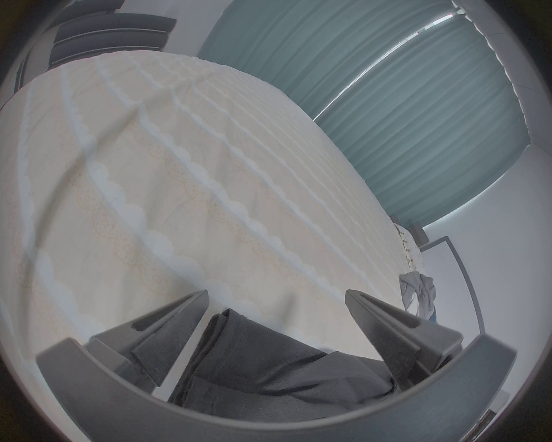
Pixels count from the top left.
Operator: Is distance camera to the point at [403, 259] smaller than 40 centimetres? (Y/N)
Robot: N
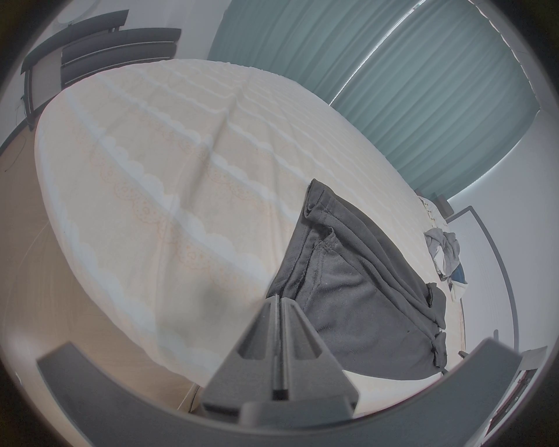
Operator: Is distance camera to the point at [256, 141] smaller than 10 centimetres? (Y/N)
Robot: N
